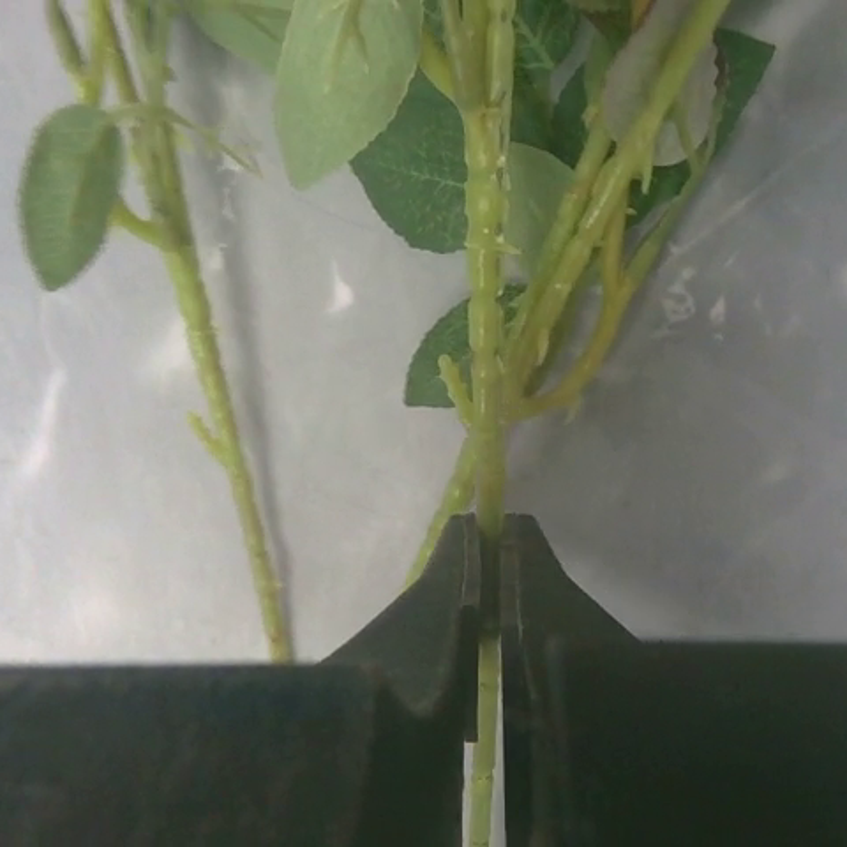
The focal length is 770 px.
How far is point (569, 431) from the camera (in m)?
0.153
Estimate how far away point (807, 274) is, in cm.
12.6
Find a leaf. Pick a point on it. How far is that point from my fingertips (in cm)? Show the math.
Where the fingertips would meet: at (496, 529), depth ≈ 14.9 cm
Leaf: at (76, 157), depth ≈ 12.8 cm
Ahead = object depth − fingertip depth = 12.8 − 14.9 = -2.1 cm
Right of the fingertips ≈ -7.1 cm
Down from the fingertips ≈ -6.5 cm
Straight-line distance = √(ahead² + right² + down²) = √((-2.1)² + (-7.1)² + (-6.5)²) = 9.9 cm
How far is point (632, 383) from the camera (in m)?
0.145
